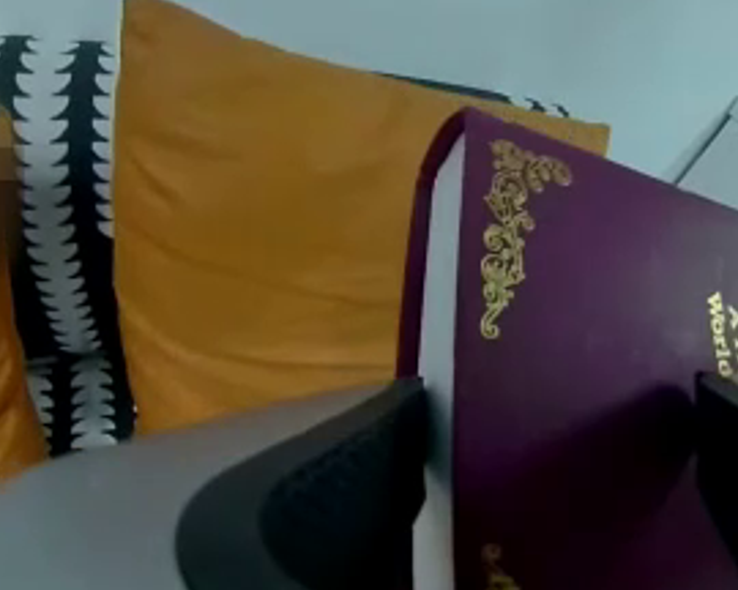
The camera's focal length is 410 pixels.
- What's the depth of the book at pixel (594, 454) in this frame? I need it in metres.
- 0.099 m
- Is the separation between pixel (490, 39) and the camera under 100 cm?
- yep
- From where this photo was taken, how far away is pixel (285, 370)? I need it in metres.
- 0.393 m
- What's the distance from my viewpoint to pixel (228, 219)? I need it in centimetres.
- 31.0 cm
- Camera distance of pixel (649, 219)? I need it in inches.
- 4.0 in
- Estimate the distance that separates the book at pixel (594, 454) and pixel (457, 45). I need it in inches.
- 19.7 in
